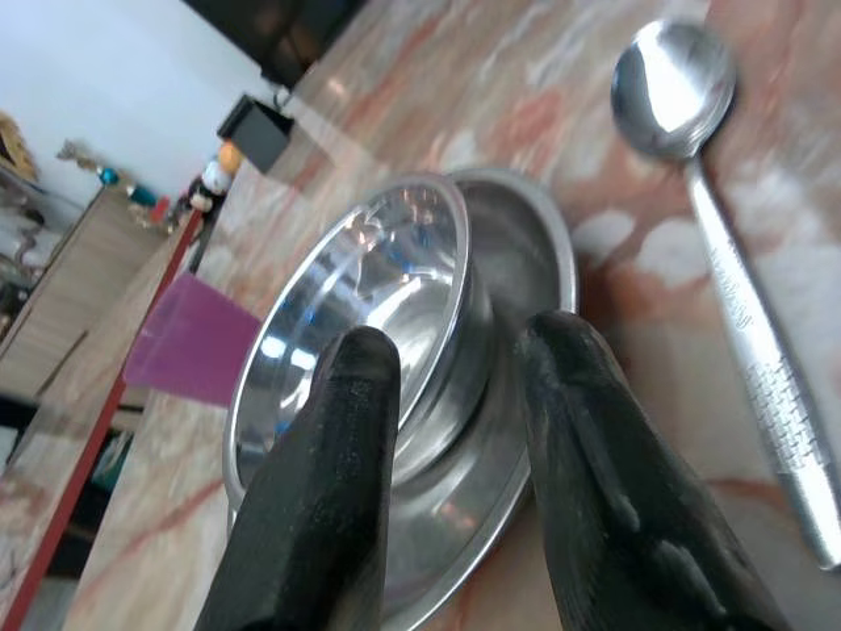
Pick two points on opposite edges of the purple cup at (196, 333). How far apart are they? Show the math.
Physical size ≈ 6.5 cm
Edge pixels: (173, 395), (214, 290)
Size in the image = √((214 − 173)² + (395 − 290)²) = 113 px
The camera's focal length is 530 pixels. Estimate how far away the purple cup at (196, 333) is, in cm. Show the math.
Distance from the camera = focal length × physical size / size in the image = 530 × 6.5 / 113 = 30.5 cm
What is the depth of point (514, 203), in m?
0.196
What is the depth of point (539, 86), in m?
0.279
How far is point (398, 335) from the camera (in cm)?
23.3
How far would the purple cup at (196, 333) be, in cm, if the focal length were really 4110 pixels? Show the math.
Distance from the camera = focal length × physical size / size in the image = 4110 × 6.5 / 113 = 236.4 cm
